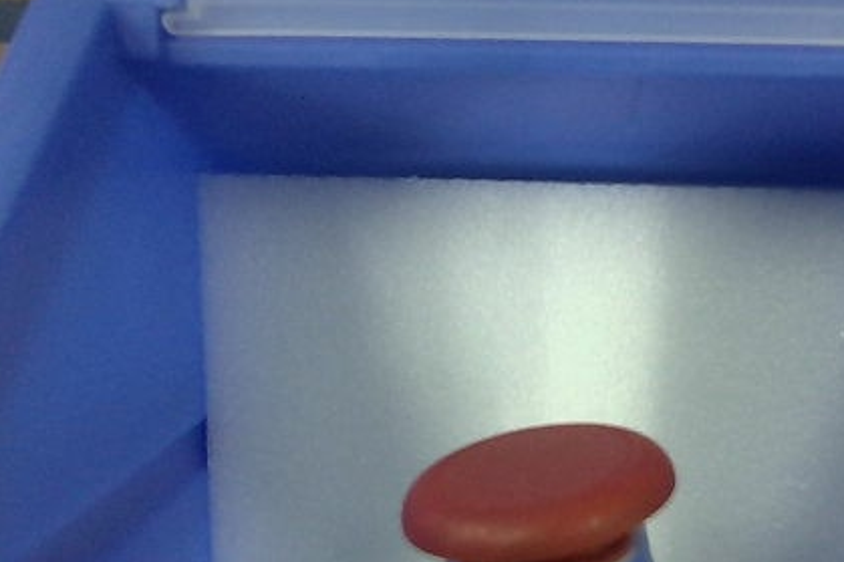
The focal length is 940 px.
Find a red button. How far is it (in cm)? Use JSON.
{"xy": [538, 502], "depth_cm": 13.9}
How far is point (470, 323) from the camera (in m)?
0.199
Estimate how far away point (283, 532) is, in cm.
20.6
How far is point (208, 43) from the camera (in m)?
0.154
